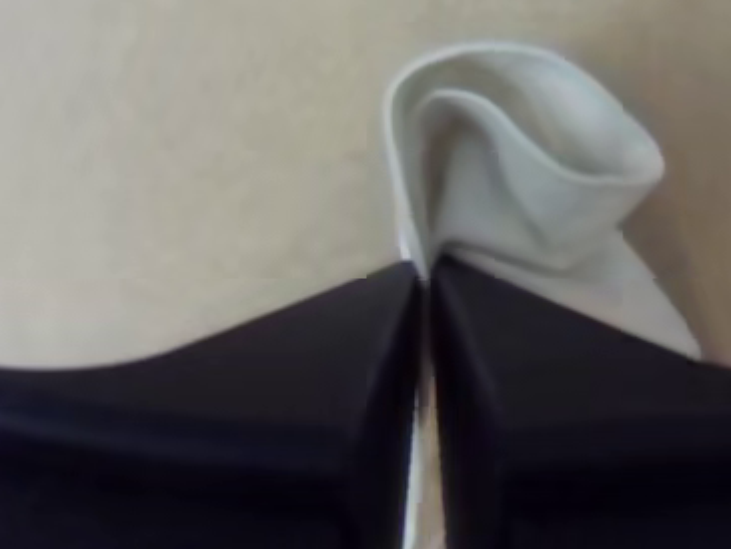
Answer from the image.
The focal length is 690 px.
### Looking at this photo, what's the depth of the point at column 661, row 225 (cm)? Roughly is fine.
14

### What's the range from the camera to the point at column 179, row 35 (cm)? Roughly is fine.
18

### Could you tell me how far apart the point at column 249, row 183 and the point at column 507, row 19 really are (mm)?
76

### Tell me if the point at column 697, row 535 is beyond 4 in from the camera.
No.

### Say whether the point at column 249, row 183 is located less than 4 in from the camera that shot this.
No.

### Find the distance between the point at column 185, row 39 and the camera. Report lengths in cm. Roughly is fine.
18

